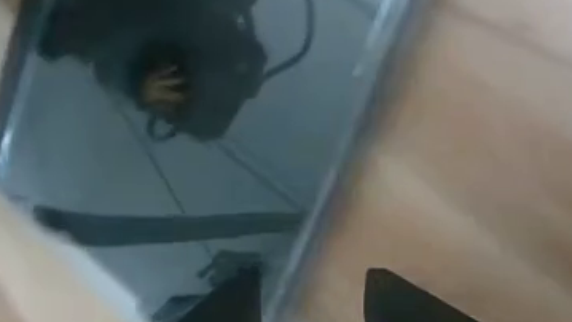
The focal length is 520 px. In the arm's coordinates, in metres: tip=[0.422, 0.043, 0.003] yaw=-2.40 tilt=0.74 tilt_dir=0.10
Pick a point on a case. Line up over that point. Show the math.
Case: pixel (215, 115)
Spot straight below the gripper: (347, 279)
Offset right in the picture ≈ -0.040 m
Offset up in the picture ≈ 0.044 m
Picture right, in the arm's axes = (cos(yaw), sin(yaw)) = (cos(-2.40), sin(-2.40)) = (-0.737, -0.675)
Picture up, in the arm's axes = (-sin(yaw), cos(yaw)) = (0.675, -0.737)
Move = offset right × picture right + offset up × picture up = -0.040 × (-0.737, -0.675) + 0.044 × (0.675, -0.737) = (0.059, -0.005) m
Goal = tip + move = (0.422, 0.043) + (0.059, -0.005) = (0.481, 0.038) m
Length of the move = √(0.059² + (-0.005)²) = 0.059 m
Lined up to begin with (within 0.02 m)? 0.059 ≥ 0.02, so no
